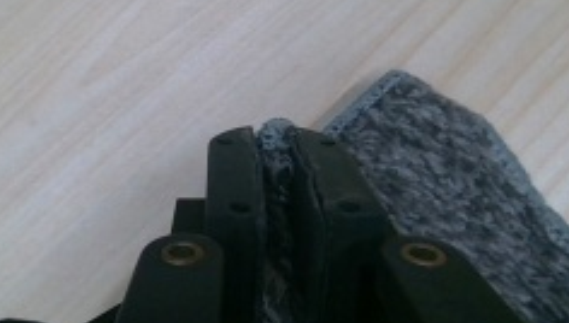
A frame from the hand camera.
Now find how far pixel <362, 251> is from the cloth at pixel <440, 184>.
3 inches.

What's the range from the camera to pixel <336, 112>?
7 inches.

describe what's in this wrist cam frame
A black two-finger gripper is pinching part of a mottled grey cloth on a pale wood-grain surface.

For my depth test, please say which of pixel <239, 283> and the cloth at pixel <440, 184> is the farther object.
The cloth at pixel <440, 184>.

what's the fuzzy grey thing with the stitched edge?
a piece of fabric, like a cloth

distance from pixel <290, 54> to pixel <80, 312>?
4 inches.

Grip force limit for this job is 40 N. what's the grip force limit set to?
40 N

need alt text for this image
Black robot gripper holding a grey cloth over a light wood surface.

